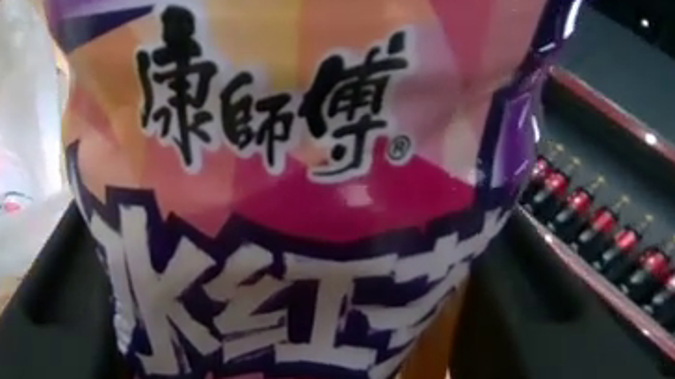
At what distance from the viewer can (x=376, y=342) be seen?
76 mm

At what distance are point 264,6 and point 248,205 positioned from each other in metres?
0.020

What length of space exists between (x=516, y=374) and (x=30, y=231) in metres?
0.232

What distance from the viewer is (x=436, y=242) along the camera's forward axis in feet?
0.229

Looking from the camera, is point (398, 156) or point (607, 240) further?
point (607, 240)

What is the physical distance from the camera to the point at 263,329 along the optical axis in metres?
0.071

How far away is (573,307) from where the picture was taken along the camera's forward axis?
0.088m

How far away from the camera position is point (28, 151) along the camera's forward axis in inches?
11.87

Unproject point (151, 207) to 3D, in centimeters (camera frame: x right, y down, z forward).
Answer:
(-2.0, 0.2, 6.2)

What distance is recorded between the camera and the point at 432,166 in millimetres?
65

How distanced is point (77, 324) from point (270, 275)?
0.029 meters

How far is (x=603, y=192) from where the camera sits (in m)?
2.031

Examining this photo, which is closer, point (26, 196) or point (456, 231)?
point (456, 231)

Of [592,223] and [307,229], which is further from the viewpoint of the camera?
[592,223]

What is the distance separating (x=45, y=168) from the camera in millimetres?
291

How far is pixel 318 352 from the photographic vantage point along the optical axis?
2.91 inches

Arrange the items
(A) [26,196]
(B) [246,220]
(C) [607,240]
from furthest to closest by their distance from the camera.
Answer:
(C) [607,240]
(A) [26,196]
(B) [246,220]

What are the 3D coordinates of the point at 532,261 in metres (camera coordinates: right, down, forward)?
(0.028, 0.010, 0.095)

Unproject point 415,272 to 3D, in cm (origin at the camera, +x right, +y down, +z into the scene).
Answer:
(0.8, 0.9, 7.1)

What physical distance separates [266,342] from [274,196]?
21 millimetres

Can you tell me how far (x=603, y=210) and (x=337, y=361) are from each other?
2.072 metres

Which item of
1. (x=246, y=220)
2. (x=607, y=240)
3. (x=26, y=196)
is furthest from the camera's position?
(x=607, y=240)

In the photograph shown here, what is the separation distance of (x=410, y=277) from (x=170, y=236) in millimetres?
27
